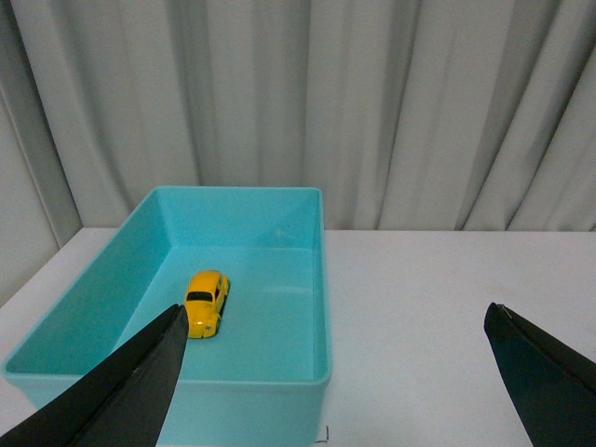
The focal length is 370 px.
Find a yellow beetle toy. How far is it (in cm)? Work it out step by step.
Pixel: (206, 302)
Edges: (194, 338), (213, 270)
Size in the image = sqrt((213 - 194)**2 + (338 - 270)**2) = 71 px
True size ~ 7.9 cm
Depth = focal length * true size / size in the image = 370 * 7.9 / 71 = 41.2 cm
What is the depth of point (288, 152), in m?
0.54
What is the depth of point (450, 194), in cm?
55.6
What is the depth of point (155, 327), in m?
0.09
